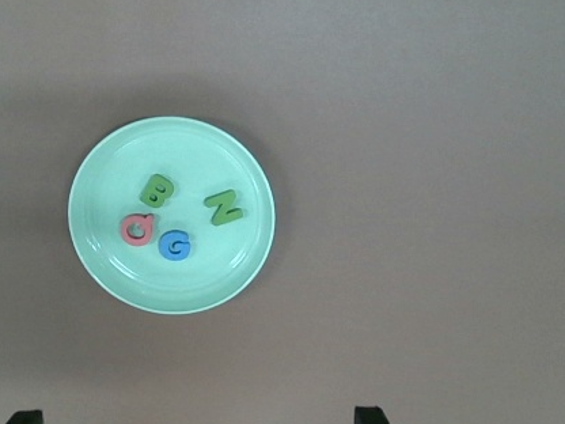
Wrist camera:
What's the camera depth reading for the pale green plate located at [102, 267] in centimetres? Return JSON. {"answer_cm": 51.3}
From where this photo was taken, how far away is point [23, 383] in centimetres? Return JSON. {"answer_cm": 56.1}
Can you tell how far point [370, 200] is from the camera in centimetres? Return JSON. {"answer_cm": 53.8}
Could you figure out which of point [141, 409] and point [186, 162] is farther away? Return JSON. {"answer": "point [141, 409]"}
If I'm looking through this camera, how far away is point [46, 279] in centimetres? Return JSON. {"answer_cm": 52.9}
Is point [60, 344] out past 100 cm from the camera? Return JSON. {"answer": false}
